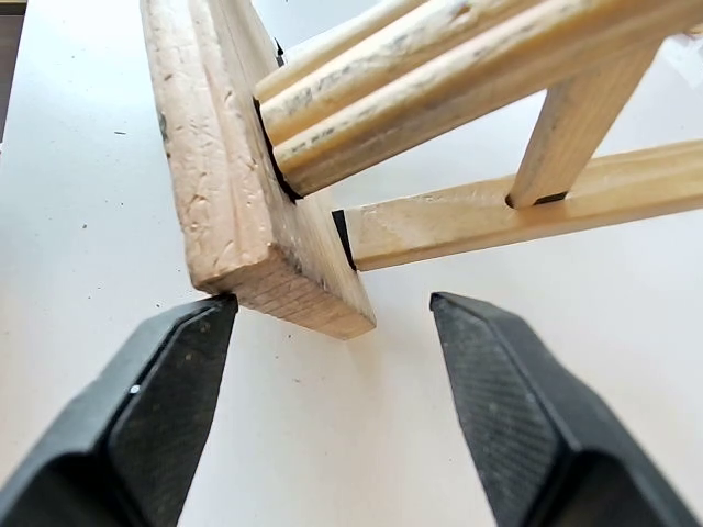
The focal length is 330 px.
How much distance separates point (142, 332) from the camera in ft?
0.229

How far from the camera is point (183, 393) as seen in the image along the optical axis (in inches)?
2.75

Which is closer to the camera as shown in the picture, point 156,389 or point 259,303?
point 156,389

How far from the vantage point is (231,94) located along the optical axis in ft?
0.272

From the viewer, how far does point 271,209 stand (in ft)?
0.253

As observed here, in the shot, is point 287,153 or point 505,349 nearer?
point 505,349

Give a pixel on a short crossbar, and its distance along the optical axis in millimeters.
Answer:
(567, 133), 94 millimeters

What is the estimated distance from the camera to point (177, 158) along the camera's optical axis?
3.21 inches

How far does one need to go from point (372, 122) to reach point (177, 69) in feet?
0.179

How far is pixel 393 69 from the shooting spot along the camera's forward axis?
77 mm

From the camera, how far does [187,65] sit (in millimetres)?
88

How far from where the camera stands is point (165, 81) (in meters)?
0.088

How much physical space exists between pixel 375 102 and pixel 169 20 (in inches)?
2.63

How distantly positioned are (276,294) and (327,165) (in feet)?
0.124

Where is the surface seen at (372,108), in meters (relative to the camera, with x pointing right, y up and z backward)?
(0.007, 0.042, -0.080)

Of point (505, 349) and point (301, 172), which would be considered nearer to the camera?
point (505, 349)

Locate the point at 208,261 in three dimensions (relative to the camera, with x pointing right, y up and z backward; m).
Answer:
(-0.031, 0.005, -0.075)
